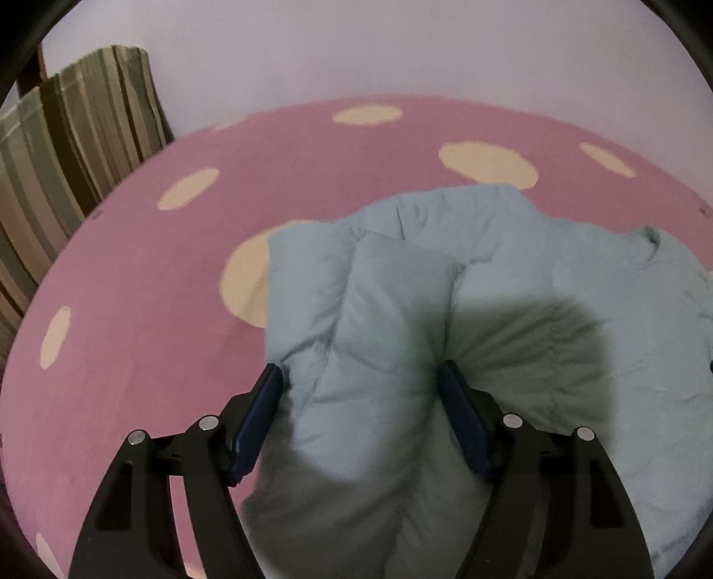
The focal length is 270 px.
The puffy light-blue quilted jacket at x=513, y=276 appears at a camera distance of 13 cm.
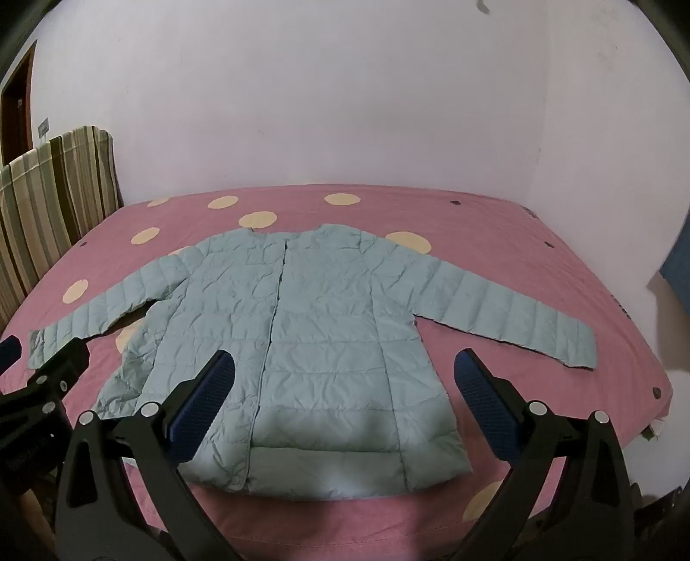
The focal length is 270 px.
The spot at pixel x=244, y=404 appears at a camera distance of 25 cm.
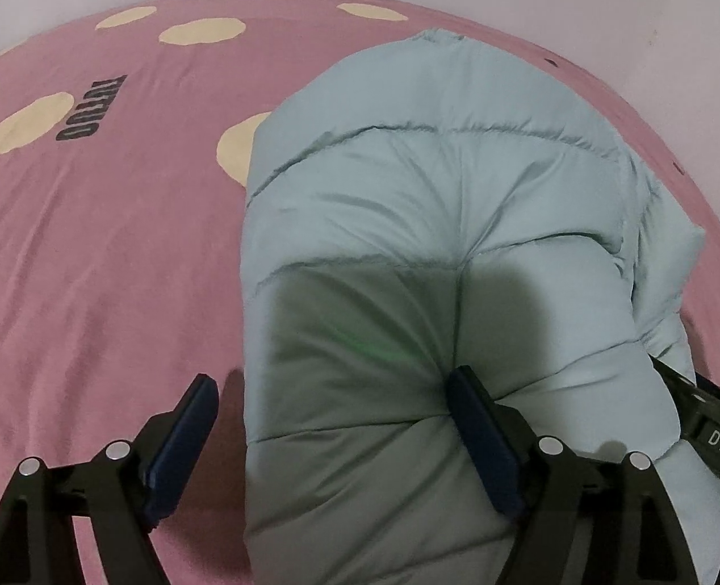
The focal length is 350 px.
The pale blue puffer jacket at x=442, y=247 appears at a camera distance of 12 cm.
